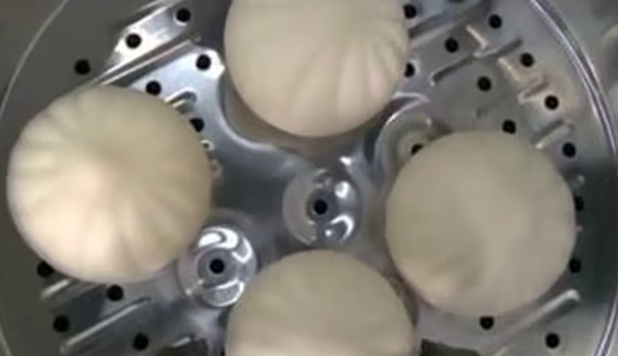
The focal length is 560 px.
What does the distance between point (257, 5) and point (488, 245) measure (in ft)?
0.407

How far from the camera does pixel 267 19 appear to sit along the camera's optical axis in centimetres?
21.5

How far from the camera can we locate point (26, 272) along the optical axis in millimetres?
223

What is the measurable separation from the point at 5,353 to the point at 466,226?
0.184 m

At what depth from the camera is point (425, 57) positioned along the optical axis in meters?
0.256

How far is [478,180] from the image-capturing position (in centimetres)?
20.7

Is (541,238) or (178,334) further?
(178,334)

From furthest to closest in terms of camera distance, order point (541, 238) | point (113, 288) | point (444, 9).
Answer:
point (444, 9) → point (113, 288) → point (541, 238)

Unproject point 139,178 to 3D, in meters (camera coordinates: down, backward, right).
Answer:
(0.000, -0.198, -0.060)

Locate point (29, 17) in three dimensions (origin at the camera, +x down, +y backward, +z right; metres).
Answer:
(-0.064, -0.226, -0.112)

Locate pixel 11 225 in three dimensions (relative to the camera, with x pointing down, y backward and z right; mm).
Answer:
(19, -223, -122)

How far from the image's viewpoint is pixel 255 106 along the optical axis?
0.228 metres

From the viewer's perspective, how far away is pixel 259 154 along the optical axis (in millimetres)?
245

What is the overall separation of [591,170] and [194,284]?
17.6cm

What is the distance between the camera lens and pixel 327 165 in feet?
0.805

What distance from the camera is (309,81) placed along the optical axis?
21.6cm

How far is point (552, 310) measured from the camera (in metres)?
0.237

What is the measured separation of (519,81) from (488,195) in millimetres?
75

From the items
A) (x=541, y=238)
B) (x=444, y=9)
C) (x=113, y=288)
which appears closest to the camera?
(x=541, y=238)

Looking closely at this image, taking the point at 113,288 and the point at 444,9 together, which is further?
the point at 444,9

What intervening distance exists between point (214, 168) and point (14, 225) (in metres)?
0.085

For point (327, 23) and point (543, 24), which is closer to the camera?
point (327, 23)

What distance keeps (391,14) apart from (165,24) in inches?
3.89
